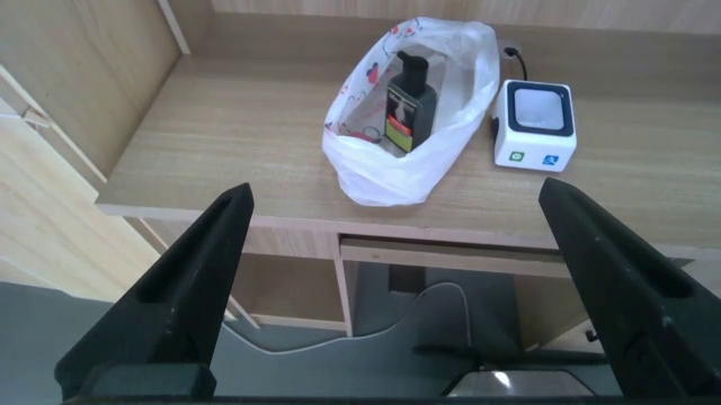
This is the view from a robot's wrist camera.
Can I get the width of the bottle at pixel (411, 99)? Answer in a sentence.
=> For the bottle at pixel (411, 99), the width is 61 mm.
90 mm wide hole, the bag at pixel (384, 180) pass or not
True or false?
=> false
Please report the distance between the lens and the bag at pixel (384, 180). Answer in a sentence.
=> The camera depth at the bag at pixel (384, 180) is 413 mm.
Length of the straight line joining the bottle at pixel (411, 99) and the bag at pixel (384, 180)? Answer in a sentence.
=> The bottle at pixel (411, 99) and the bag at pixel (384, 180) sit about 107 mm from each other.
